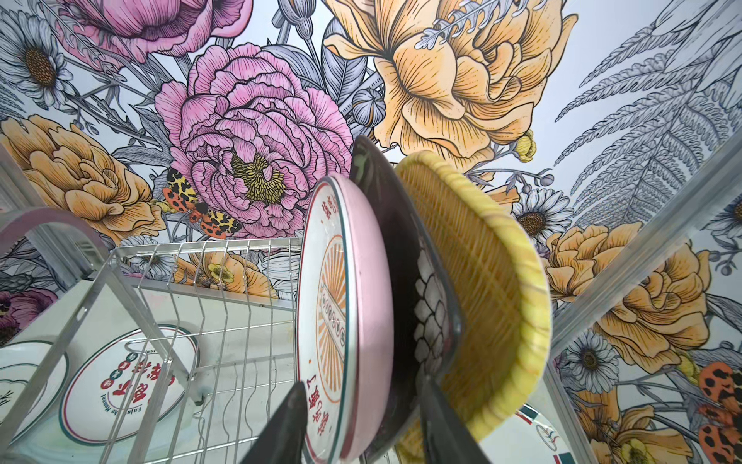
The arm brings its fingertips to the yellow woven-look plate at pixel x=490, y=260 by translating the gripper 6.3 cm to the right, 2.2 cm up and 5.2 cm forward.
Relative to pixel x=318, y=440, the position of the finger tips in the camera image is higher.
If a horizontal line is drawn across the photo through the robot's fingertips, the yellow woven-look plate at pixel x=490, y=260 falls above it.
